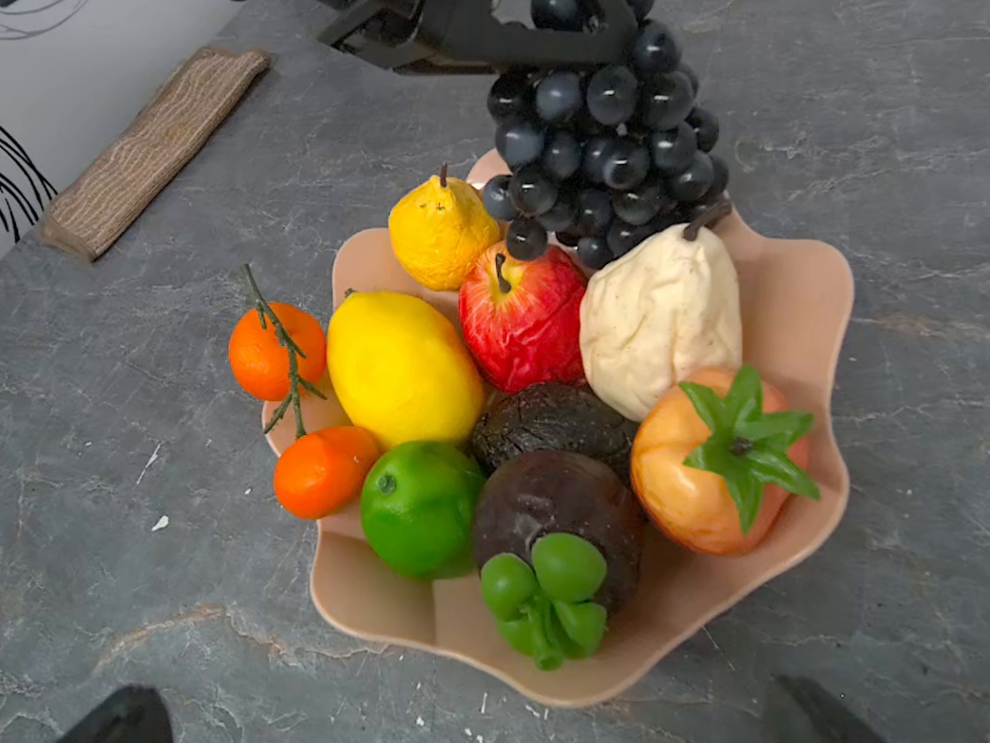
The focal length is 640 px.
Would the green calyx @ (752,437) be cut away before the middle if you cropped the photo bit by bit from its right side? Return JSON. Answer: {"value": "yes"}
If an ultrasonic sensor beside the lens pinged both, which echo would return last: the small yellow fruit @ (442,227) or the green calyx? Return JSON. Answer: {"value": "the small yellow fruit"}
In the camera view, is neither 'the gripper is right of the green calyx' nor 'the green calyx is left of the gripper' false? Return JSON. Answer: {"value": "no"}
